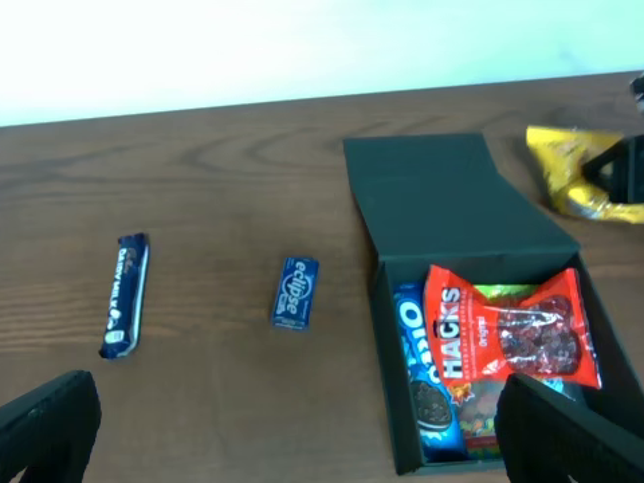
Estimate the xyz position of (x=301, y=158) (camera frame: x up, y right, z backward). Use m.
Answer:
(0.113, -0.029, -0.597)

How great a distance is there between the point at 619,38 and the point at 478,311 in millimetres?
580

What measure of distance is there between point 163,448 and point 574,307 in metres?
0.407

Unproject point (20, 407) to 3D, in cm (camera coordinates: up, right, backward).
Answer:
(-2.8, -5.1, -7.0)

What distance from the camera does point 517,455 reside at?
0.295 feet

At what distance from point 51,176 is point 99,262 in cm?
16.6

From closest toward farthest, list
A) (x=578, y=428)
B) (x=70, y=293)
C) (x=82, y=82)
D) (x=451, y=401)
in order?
(x=578, y=428) < (x=451, y=401) < (x=70, y=293) < (x=82, y=82)

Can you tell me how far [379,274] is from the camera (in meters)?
0.441

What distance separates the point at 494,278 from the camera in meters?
0.467

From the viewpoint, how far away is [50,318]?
1.497ft

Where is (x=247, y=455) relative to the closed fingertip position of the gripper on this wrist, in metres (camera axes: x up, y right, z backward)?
(-0.164, -0.062, -0.303)

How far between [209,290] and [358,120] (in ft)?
1.097

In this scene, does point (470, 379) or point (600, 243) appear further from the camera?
point (600, 243)

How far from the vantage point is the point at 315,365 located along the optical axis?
447 mm

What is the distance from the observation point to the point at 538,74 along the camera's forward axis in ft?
2.405

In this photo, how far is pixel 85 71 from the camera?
0.595m

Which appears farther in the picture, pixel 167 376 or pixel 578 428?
pixel 167 376

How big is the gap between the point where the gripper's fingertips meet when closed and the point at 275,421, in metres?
0.351

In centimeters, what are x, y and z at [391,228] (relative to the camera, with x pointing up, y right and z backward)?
(1.4, 7.3, -47.2)

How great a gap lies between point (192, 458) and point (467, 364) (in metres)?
0.267

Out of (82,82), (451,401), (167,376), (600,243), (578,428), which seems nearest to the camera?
(578,428)

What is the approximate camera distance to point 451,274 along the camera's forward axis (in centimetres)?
43.4

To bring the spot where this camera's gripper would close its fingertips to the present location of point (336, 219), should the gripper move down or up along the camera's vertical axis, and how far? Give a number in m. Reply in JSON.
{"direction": "up", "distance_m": 0.061}

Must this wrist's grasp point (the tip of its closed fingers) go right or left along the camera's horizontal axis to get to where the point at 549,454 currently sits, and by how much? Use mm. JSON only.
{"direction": "right", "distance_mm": 48}

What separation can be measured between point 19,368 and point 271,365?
0.260m

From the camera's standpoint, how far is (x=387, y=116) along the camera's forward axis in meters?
0.649

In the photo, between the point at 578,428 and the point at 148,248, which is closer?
the point at 578,428
